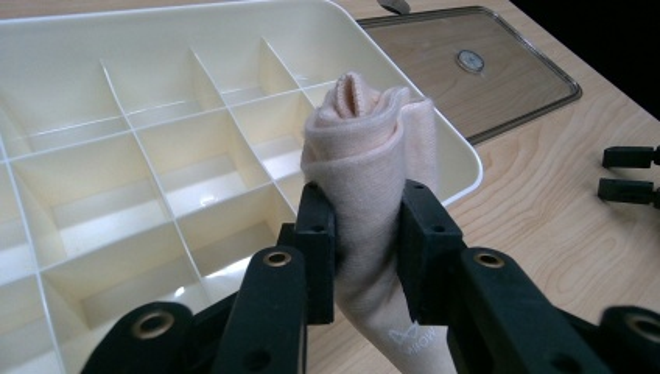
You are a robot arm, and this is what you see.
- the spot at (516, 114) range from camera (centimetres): 38.8
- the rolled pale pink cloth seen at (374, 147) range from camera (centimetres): 8.2
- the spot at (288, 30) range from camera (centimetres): 27.6
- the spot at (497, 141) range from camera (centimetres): 35.4
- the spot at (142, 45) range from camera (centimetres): 22.1
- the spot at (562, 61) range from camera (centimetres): 49.3
